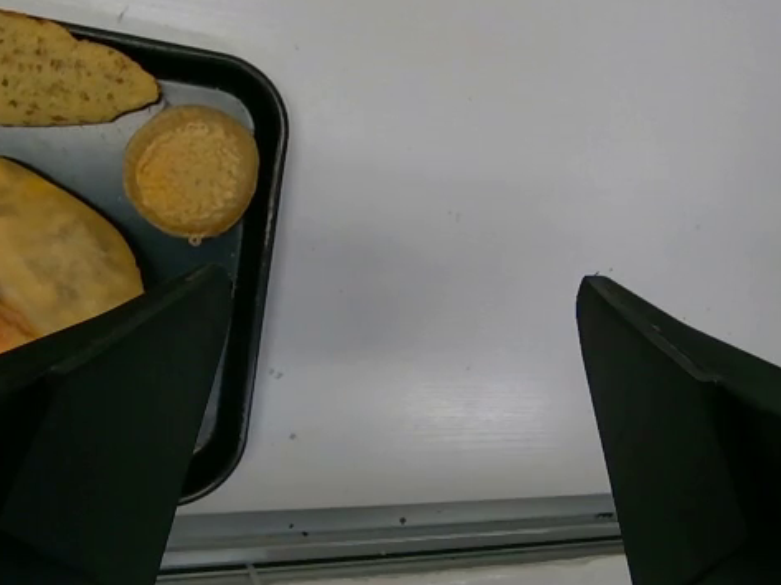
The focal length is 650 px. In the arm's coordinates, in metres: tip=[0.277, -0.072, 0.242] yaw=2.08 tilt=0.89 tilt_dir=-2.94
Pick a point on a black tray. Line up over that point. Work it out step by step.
Black tray: pixel (80, 156)
Going straight down, the gripper lands at: (278, 221)
Error right in the picture ~ -0.100 m
Error up in the picture ~ 0.035 m
Picture right, in the arm's axes = (cos(yaw), sin(yaw)) = (cos(2.08), sin(2.08)) = (-0.487, 0.873)
Picture up, in the arm's axes = (-sin(yaw), cos(yaw)) = (-0.873, -0.487)
Move = error right * picture right + error up * picture up = -0.100 * (-0.487, 0.873) + 0.035 * (-0.873, -0.487) = (0.018, -0.104) m
Goal = tip + move = (0.277, -0.072) + (0.018, -0.104) = (0.295, -0.176) m
Distance to move = sqrt(0.018**2 + (-0.104)**2) = 0.106 m
Lined up before the move (within 0.02 m)? 0.106 >= 0.02, so no
